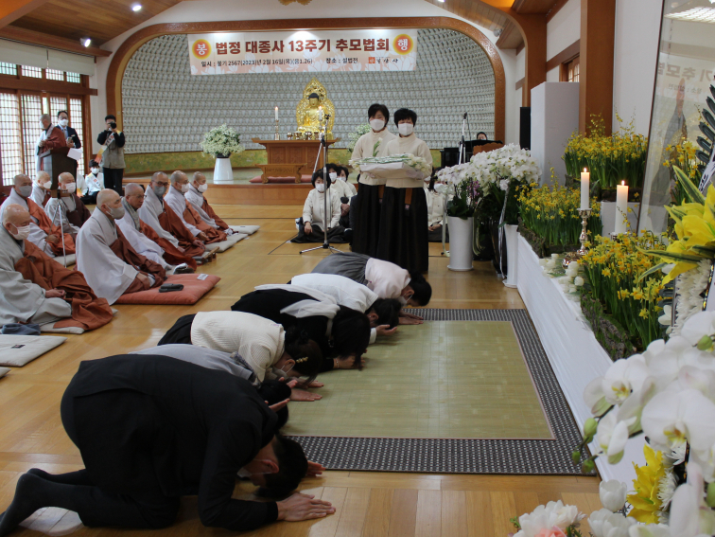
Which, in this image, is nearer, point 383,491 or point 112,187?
point 383,491

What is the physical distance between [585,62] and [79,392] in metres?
4.62

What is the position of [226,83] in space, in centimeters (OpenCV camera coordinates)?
(-277, -391, 1522)

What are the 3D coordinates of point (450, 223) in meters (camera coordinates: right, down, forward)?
(0.84, -0.40, 6.39)

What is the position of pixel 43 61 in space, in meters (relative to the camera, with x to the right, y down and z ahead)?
(-5.13, -3.38, 11.81)

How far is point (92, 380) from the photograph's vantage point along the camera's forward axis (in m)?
2.23

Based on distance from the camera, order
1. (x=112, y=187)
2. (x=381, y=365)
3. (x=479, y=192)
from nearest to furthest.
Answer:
1. (x=381, y=365)
2. (x=479, y=192)
3. (x=112, y=187)

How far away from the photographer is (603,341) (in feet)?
8.46

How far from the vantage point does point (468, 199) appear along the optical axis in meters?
6.25

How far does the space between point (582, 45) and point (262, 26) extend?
843cm

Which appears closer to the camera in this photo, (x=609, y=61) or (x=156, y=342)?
(x=156, y=342)

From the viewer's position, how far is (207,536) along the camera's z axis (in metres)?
2.31

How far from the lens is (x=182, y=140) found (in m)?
15.1

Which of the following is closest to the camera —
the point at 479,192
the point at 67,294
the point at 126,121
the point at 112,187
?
the point at 67,294

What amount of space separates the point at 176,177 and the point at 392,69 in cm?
567

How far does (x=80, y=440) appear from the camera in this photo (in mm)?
2223

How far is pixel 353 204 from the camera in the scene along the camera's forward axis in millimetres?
6945

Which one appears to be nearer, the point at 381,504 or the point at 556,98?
the point at 381,504

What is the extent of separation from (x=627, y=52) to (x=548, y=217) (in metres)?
1.57

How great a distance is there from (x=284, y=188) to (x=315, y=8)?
3.49m

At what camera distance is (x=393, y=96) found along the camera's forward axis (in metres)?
14.6

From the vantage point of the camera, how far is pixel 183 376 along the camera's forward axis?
87.5 inches

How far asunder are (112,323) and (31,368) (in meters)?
1.01
